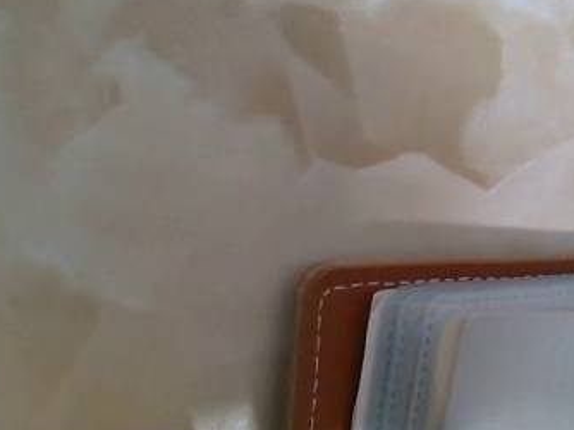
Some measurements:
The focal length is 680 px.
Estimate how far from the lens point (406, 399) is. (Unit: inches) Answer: 4.0 in
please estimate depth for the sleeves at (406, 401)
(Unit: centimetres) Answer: 10.2 cm
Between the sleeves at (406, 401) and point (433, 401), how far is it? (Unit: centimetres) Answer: 0.5 cm
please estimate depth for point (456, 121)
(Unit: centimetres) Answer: 10.5 cm
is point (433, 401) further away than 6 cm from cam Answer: Yes
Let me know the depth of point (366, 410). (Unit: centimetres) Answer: 10.0 cm
